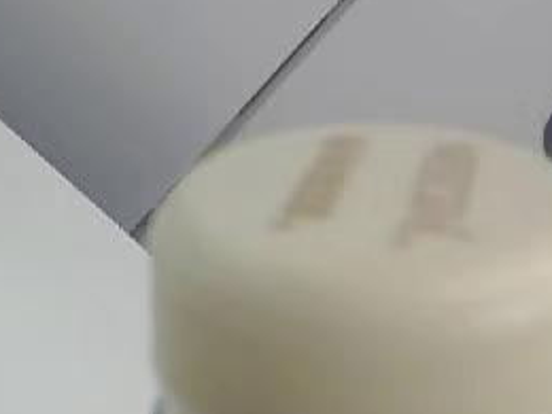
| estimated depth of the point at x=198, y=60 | 91.1 cm |
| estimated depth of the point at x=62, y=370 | 66.3 cm |
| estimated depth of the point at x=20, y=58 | 95.7 cm |
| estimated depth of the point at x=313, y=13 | 87.5 cm |
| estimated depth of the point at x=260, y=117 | 91.9 cm |
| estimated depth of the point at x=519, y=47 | 85.2 cm |
